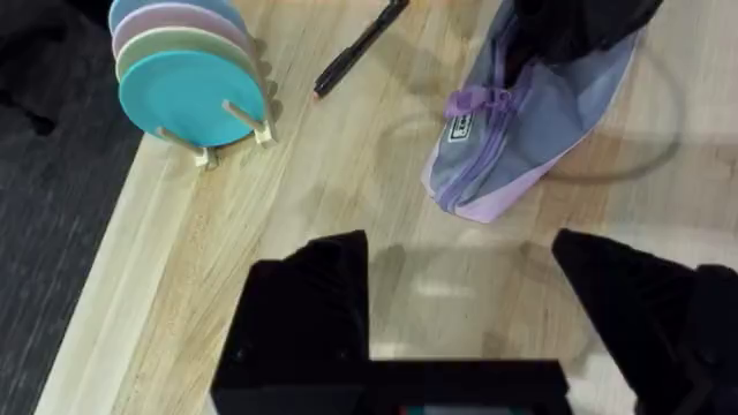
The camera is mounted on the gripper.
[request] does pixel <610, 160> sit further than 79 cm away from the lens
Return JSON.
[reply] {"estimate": false}
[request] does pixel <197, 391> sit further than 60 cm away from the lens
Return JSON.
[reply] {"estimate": false}
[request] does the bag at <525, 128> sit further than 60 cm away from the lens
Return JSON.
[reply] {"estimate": false}
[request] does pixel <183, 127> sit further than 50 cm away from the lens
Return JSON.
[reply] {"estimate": false}
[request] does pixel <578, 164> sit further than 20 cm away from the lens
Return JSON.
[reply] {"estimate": true}
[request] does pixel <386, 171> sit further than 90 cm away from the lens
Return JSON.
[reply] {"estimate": false}
